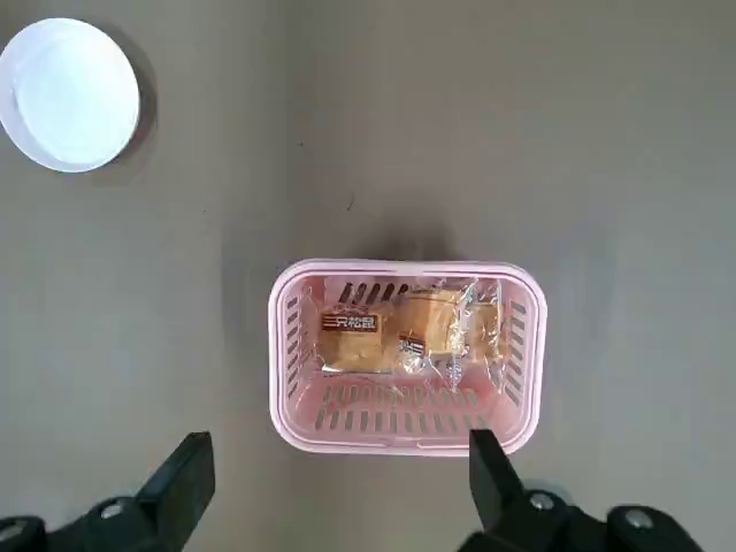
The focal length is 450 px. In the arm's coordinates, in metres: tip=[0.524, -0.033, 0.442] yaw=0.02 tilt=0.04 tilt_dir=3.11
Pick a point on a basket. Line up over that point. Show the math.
Basket: pixel (403, 431)
Spot straight below the gripper: (376, 281)
Gap right in the image ≈ 0.032 m
Gap up in the image ≈ -0.153 m
Image right, in the arm's axes = (cos(yaw), sin(yaw)) = (cos(0.02), sin(0.02)) = (1.000, 0.020)
Image up, in the arm's axes = (-sin(yaw), cos(yaw)) = (-0.020, 1.000)
Move = gap right · image right + gap up · image up = 0.032 · (1.000, 0.020) + (-0.153) · (-0.020, 1.000) = (0.035, -0.152) m
New position = tip + move = (0.524, -0.033) + (0.035, -0.152) = (0.559, -0.185) m
Distance to move = √(0.035² + (-0.152)²) = 0.156 m
Lined up already (within 0.02 m)? 0.156 ≥ 0.02, so no
